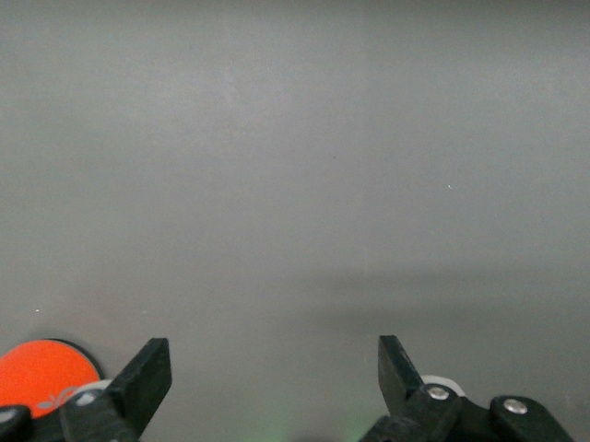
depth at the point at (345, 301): 59.8 cm
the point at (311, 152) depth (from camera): 56.3 cm
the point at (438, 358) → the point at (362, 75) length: 48.6 cm
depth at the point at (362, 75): 54.4 cm
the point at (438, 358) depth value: 61.1 cm
